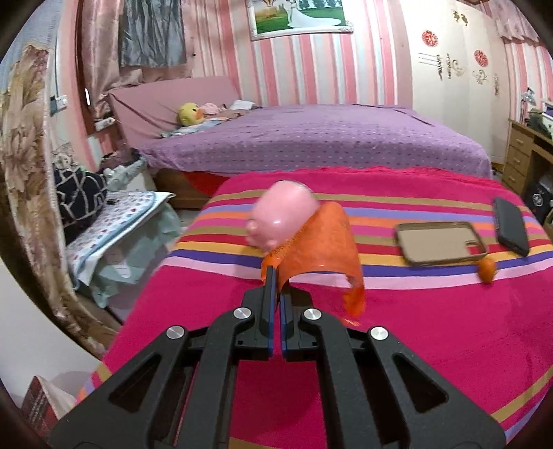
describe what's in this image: A bedroom seen from a gripper camera, with a few small items on a bright pink striped cover in front and a bed with a purple spread behind.
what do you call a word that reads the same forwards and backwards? It's called a palindrome.
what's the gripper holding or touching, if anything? a thin, curved orange-brown piece
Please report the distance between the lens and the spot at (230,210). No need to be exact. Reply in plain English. Looking through the camera, the spot at (230,210) is about 349 mm away.
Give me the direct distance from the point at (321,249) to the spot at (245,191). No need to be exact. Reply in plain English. A string stretched from the point at (321,249) to the spot at (245,191) would measure 291 mm.
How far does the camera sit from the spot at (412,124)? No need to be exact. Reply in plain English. The spot at (412,124) is at a depth of 1005 mm.
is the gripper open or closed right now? It's mostly closed, with the finger tips close together.
